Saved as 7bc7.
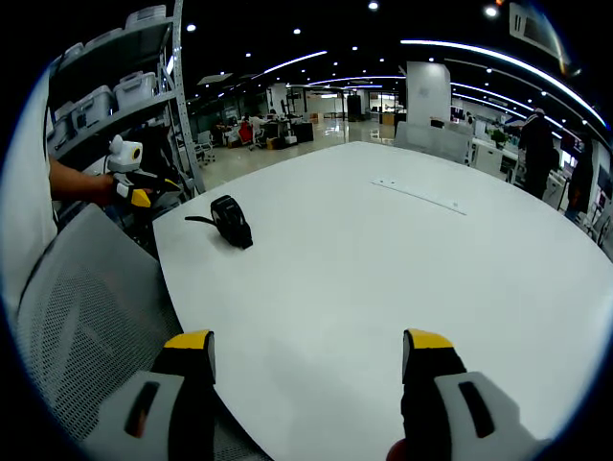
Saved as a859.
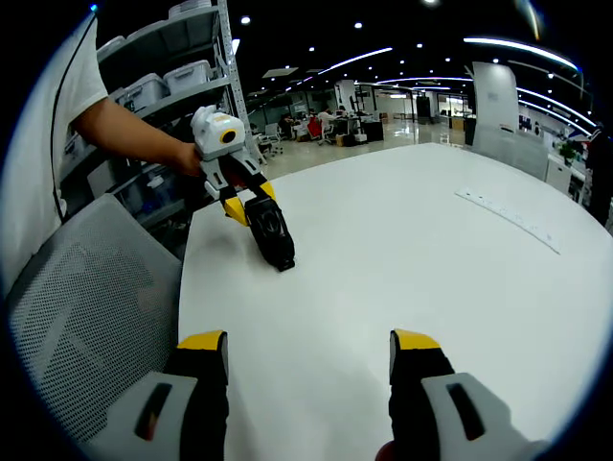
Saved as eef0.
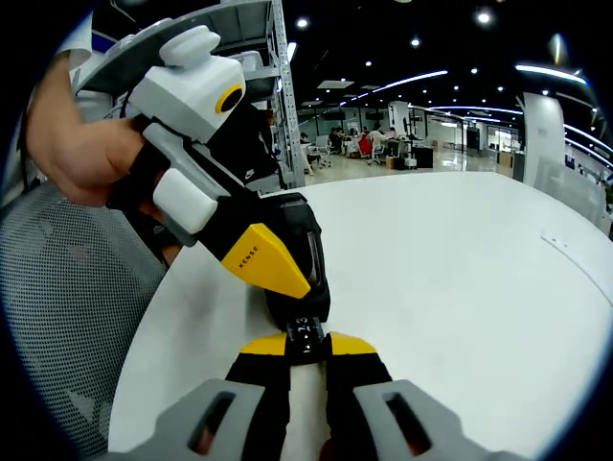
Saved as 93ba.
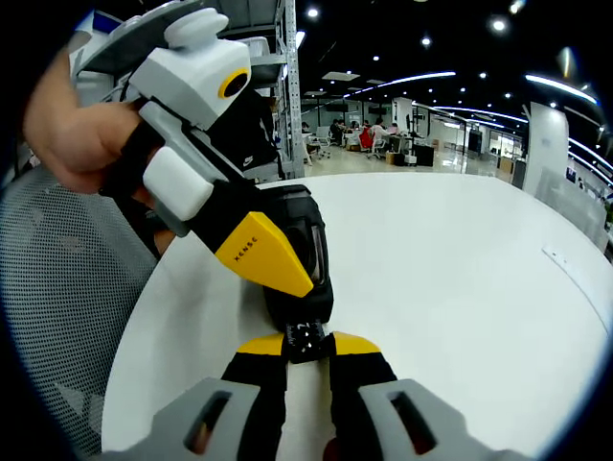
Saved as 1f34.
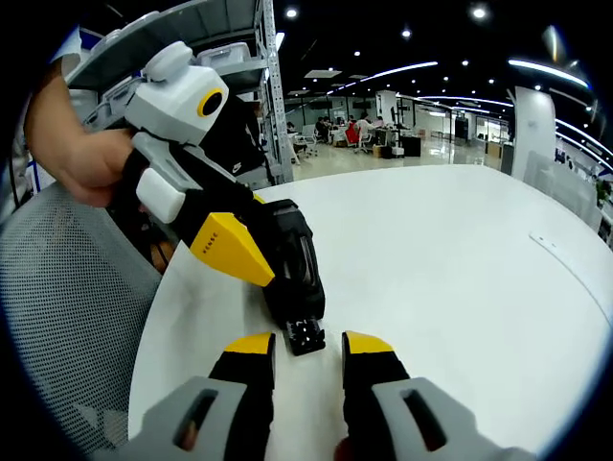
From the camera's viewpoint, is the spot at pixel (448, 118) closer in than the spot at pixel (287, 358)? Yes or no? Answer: No
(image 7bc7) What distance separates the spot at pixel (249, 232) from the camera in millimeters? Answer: About 365mm
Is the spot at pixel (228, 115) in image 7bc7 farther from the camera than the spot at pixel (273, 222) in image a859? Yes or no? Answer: Yes
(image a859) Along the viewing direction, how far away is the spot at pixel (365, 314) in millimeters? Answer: About 196mm
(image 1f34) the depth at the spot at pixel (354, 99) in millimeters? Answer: About 5253mm
